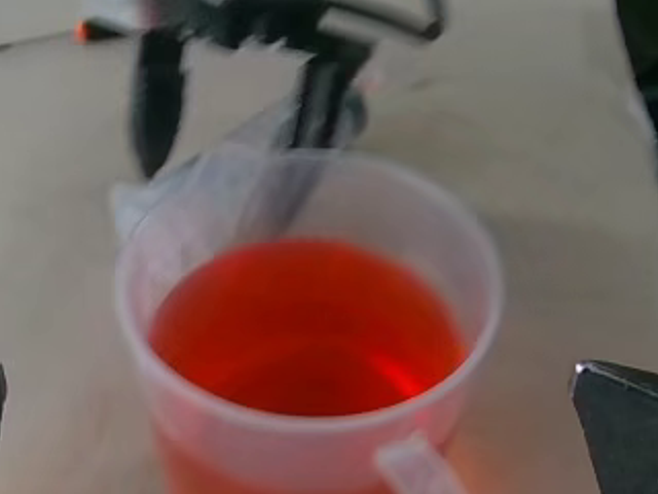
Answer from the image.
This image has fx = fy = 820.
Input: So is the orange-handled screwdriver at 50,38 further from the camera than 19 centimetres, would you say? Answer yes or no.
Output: yes
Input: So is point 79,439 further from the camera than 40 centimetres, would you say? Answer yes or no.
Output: no
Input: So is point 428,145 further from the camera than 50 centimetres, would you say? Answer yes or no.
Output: no
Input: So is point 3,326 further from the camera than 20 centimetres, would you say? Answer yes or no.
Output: yes
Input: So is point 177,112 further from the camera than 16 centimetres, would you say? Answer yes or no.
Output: yes
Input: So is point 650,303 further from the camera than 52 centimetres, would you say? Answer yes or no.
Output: no
